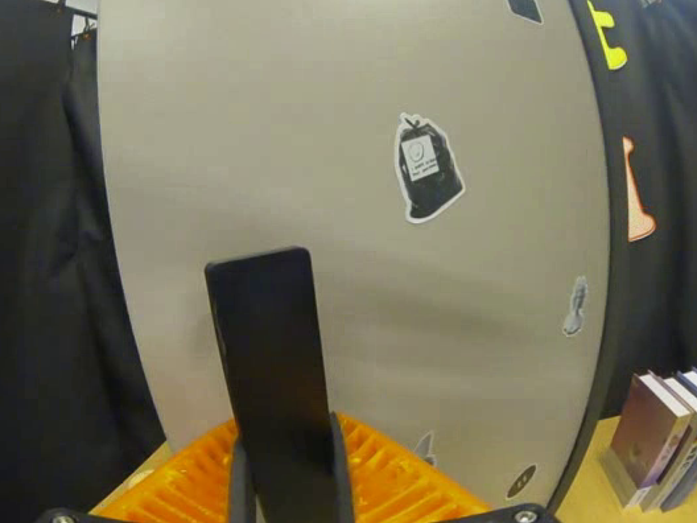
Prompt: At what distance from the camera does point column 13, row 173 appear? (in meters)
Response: Its depth is about 0.726 meters.

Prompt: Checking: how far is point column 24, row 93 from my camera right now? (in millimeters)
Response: Point column 24, row 93 sits about 739 millimeters away.

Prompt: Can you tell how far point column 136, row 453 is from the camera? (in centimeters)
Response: I'd estimate 91.5 centimeters.

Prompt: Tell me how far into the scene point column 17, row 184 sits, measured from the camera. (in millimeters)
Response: Roughly 737 millimeters from the viewpoint.

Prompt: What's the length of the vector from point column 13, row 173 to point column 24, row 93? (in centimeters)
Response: They're about 24.2 centimeters apart.

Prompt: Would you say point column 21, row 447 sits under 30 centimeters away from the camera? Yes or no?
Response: No

